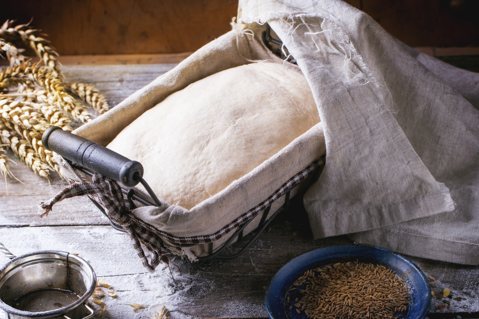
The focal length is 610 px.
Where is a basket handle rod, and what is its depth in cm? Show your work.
Pixel: (92, 156)
Edge pixels: (43, 134), (140, 178)
Size in pixels = √((140 − 43)² + (178 − 134)²) = 107 px
Real size ≈ 9.9 cm
Depth = focal length × real size / size in pixels = 610 × 9.9 / 107 = 56.4 cm
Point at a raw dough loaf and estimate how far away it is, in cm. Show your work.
Pixel: (218, 129)
Edge pixels: (143, 165), (308, 86)
Size in pixels = √((308 − 143)² + (165 − 86)²) = 183 px
Real size ≈ 20.3 cm
Depth = focal length × real size / size in pixels = 610 × 20.3 / 183 = 67.7 cm
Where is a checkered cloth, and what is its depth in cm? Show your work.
Pixel: (115, 214)
Edge pixels: (73, 183), (167, 252)
Size in pixels = √((167 − 73)² + (252 − 183)²) = 117 px
Real size ≈ 11.2 cm
Depth = focal length × real size / size in pixels = 610 × 11.2 / 117 = 58.4 cm
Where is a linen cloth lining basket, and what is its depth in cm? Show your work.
Pixel: (237, 194)
Edge pixels: (178, 66), (244, 234)
Size in pixels = √((244 − 178)² + (234 − 66)²) = 180 px
Real size ≈ 19.0 cm
Depth = focal length × real size / size in pixels = 610 × 19.0 / 180 = 64.4 cm
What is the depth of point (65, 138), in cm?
59.5
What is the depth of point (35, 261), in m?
0.60
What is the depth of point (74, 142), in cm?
58.5
